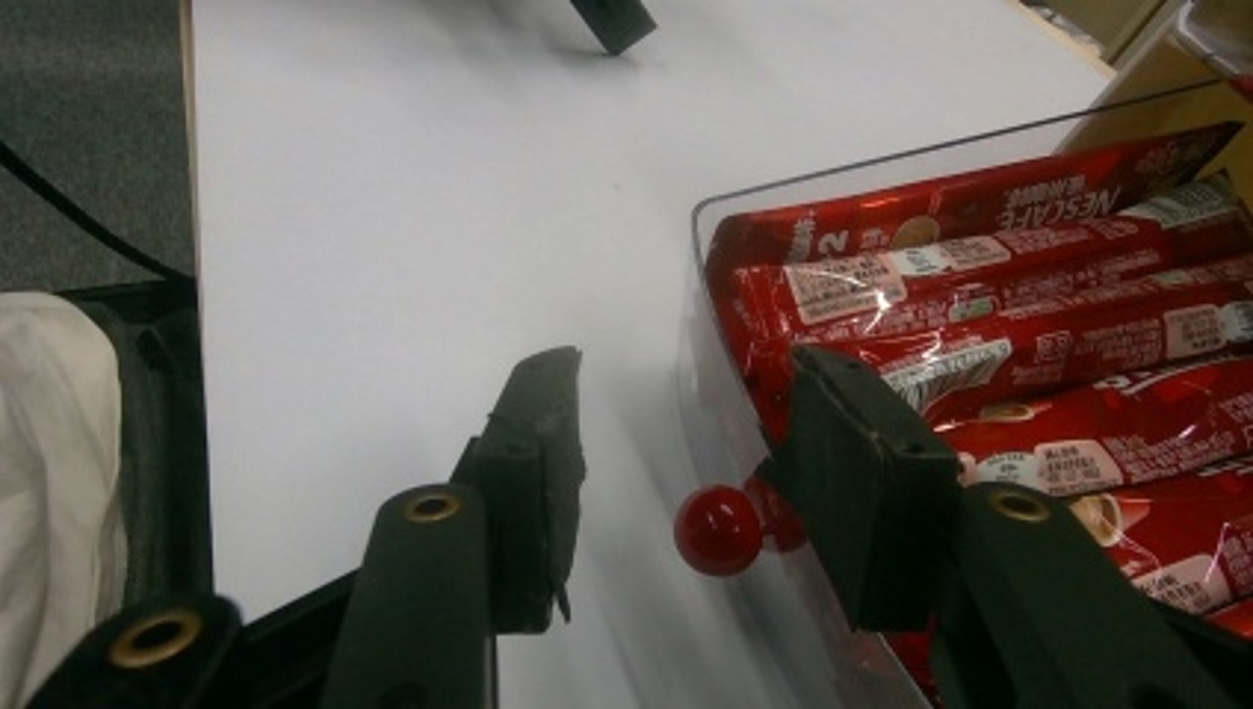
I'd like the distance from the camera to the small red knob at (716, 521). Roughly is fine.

approx. 4 inches

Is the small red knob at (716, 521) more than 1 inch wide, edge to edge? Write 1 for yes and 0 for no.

0

